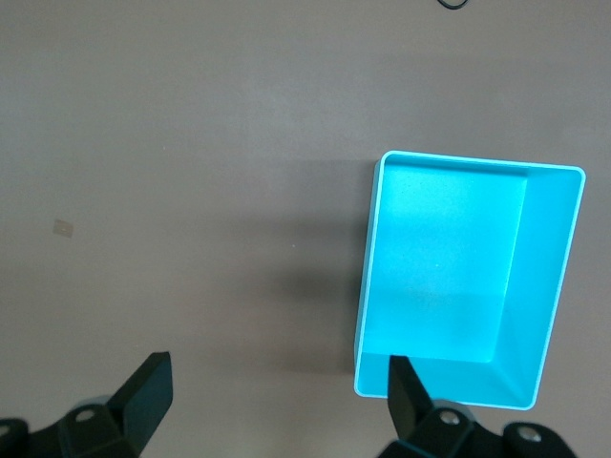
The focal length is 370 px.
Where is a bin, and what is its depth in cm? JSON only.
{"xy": [368, 258], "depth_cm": 46.2}
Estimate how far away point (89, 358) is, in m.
0.599
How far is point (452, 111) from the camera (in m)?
0.513
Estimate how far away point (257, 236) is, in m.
0.554
